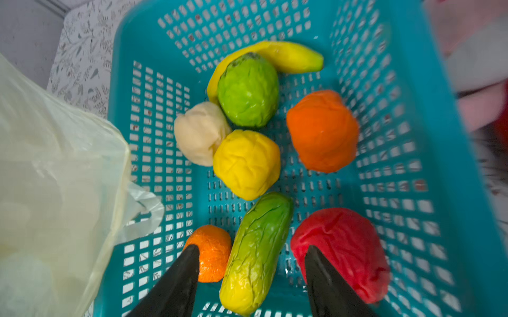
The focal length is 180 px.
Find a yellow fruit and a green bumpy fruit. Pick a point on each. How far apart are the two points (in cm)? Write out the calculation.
Yellow fruit: pixel (247, 154), depth ~ 16.8 cm
Green bumpy fruit: pixel (247, 89), depth ~ 17.3 cm
Difference across the image ~ 5.9 cm
Depth difference = 17.3 - 16.8 = 0.5 cm
Distance = sqrt(difference across the image**2 + depth difference**2) = sqrt(5.9**2 + 0.5**2) = 5.9 cm
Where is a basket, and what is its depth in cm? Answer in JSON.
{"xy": [410, 183], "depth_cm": 10.5}
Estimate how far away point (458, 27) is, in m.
0.123
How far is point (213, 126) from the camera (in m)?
0.194
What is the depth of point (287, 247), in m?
0.197
